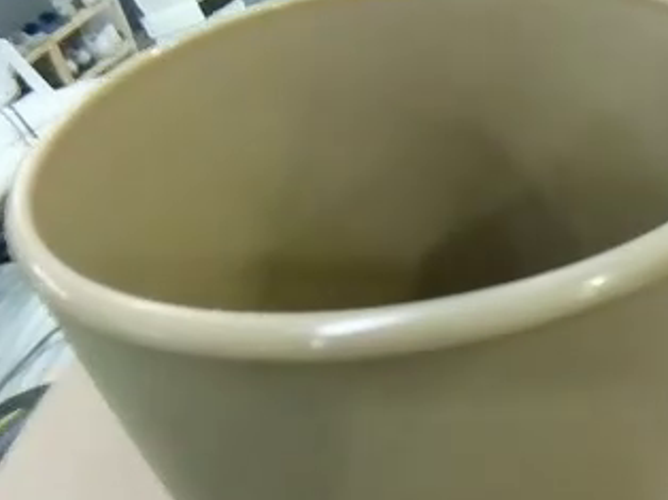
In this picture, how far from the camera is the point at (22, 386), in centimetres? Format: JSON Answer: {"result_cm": 68.3}
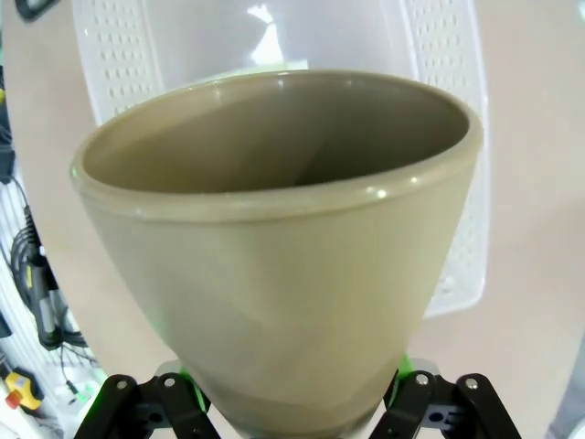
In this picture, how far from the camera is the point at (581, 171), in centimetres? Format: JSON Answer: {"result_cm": 23.6}
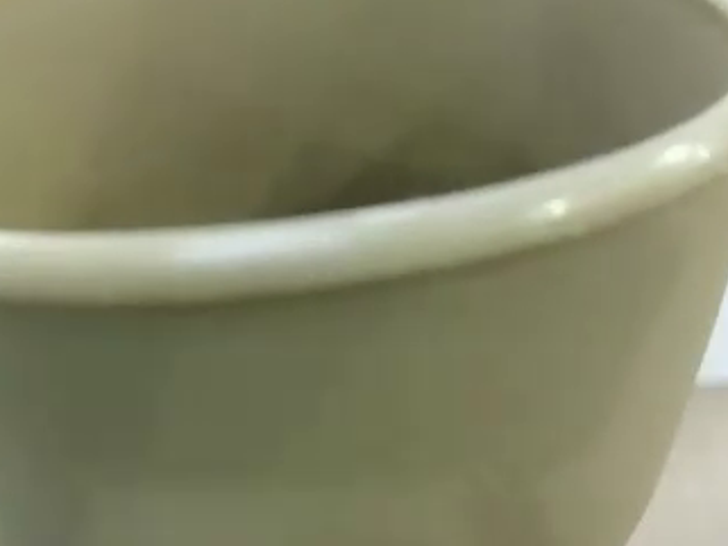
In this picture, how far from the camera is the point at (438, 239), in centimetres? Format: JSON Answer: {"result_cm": 4.8}
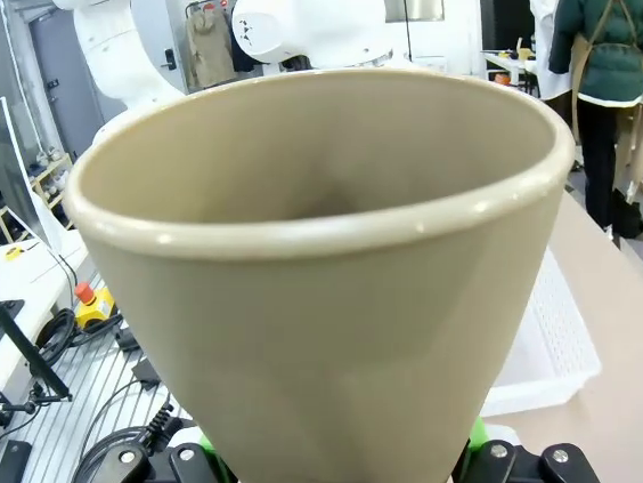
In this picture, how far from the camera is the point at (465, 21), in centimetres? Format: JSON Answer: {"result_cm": 348.4}
